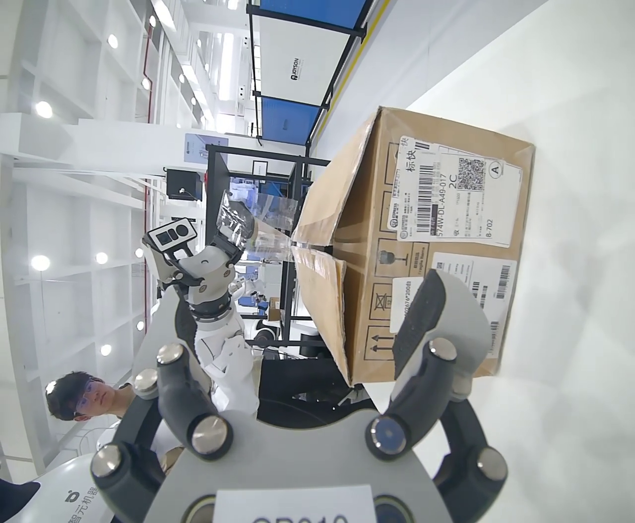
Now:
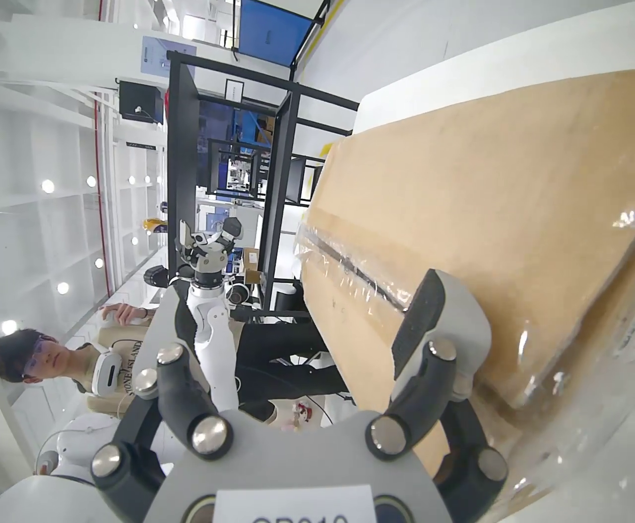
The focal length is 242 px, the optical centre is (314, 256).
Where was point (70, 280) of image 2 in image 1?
[113, 342]
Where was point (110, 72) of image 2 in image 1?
[158, 162]
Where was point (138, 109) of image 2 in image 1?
[181, 190]
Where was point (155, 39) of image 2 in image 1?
[195, 135]
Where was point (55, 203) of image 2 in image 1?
[107, 273]
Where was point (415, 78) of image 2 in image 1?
hidden
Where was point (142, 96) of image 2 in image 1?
[185, 180]
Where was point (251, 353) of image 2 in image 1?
[274, 387]
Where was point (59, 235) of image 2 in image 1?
[108, 301]
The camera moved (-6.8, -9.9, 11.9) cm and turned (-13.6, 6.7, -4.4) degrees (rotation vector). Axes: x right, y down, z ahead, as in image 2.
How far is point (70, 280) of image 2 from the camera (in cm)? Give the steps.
Same point in image 1: (113, 342)
Lens distortion: too large to triangulate
Depth by eye ≈ 398.0 cm
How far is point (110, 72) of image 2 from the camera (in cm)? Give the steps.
Same point in image 1: (158, 162)
Lens distortion: too large to triangulate
Depth by eye ≈ 268.2 cm
